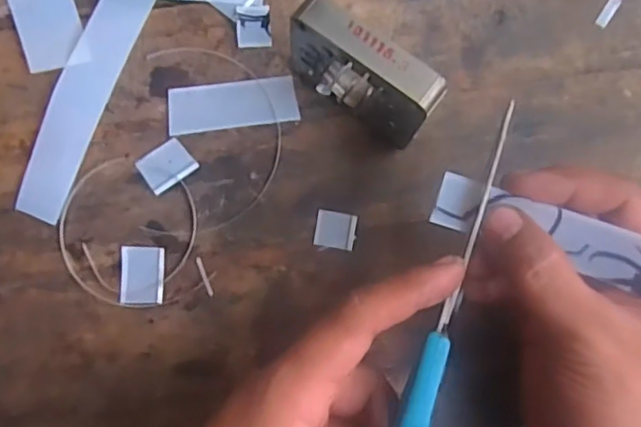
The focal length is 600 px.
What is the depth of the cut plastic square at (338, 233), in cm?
31.3
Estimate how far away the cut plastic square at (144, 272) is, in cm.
30.6
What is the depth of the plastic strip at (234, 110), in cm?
32.7
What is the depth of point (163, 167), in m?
0.316
